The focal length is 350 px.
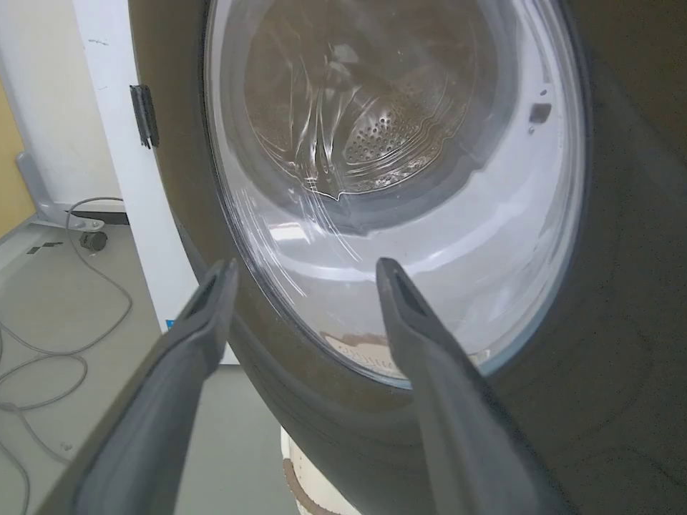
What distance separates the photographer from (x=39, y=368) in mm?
614

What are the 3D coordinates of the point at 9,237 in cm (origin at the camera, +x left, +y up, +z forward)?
(87.0, 5.0, 82.0)

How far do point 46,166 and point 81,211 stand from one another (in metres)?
0.151

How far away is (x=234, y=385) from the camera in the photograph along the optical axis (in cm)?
62.3

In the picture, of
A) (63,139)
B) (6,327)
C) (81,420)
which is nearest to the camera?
(81,420)

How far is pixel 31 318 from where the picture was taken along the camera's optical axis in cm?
70.8

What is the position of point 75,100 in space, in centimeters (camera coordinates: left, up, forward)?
(68.4, 40.2, 81.2)

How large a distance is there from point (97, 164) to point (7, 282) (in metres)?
0.379

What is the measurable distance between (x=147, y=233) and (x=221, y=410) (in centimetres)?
32.5

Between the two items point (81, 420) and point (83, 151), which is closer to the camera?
point (81, 420)

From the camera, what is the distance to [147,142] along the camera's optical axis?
14.03 inches

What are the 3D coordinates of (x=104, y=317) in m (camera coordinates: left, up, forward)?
(0.529, -0.133, 0.731)

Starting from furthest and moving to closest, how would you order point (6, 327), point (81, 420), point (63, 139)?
point (63, 139) > point (6, 327) > point (81, 420)

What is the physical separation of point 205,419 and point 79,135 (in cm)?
81.9

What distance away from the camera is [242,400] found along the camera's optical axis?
1.977 feet

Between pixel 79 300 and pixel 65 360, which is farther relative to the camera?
pixel 79 300

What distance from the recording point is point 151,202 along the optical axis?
42.5cm

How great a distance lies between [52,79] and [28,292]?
1.744ft

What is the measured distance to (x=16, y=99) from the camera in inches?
30.94

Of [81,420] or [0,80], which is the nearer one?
[81,420]

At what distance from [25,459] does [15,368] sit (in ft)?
0.700

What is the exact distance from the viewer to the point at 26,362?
621 millimetres

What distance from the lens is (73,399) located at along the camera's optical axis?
573 millimetres
